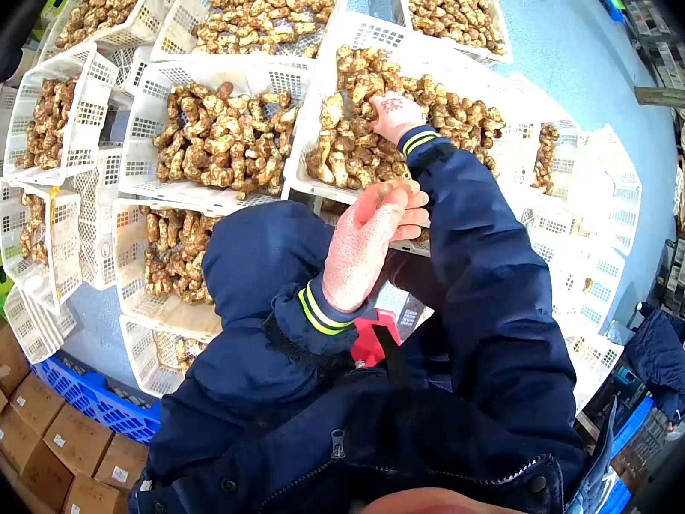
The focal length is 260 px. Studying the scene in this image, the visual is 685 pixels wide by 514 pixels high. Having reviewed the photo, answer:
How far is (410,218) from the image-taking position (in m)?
0.282

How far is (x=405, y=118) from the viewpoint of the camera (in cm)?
38.9

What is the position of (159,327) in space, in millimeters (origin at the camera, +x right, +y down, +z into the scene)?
(-517, 200, 597)

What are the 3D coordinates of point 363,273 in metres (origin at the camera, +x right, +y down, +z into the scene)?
(0.018, 0.014, 0.228)

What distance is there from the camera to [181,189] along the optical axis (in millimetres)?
558

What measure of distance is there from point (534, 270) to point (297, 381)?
0.895 feet

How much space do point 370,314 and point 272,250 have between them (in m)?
0.615

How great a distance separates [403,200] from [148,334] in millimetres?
951

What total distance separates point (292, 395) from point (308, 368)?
3.4 cm

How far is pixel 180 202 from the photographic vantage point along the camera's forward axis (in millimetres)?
526

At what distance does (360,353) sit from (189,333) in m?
0.463

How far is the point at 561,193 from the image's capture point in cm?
73.2

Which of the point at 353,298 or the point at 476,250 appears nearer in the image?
the point at 353,298

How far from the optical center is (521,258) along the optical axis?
0.784 feet

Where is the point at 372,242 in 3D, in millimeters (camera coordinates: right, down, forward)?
(26, -12, 224)

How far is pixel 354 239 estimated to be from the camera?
0.758 feet

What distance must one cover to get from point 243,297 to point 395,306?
2.170 ft

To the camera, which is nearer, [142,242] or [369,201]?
[369,201]

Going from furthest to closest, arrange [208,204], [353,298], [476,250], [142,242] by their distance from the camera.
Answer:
[142,242], [208,204], [476,250], [353,298]

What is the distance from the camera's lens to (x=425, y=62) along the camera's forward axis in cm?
40.6

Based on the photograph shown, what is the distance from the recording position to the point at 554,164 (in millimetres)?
782

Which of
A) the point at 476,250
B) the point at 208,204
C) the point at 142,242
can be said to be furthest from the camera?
the point at 142,242

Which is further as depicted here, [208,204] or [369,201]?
[208,204]
